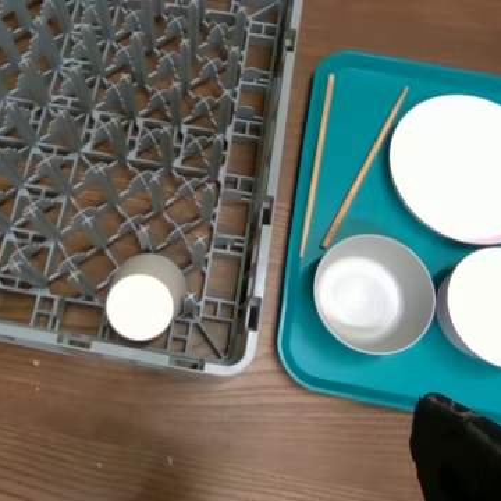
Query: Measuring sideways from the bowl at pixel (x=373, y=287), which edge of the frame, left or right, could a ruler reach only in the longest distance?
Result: left
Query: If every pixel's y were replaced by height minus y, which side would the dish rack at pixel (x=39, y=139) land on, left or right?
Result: left
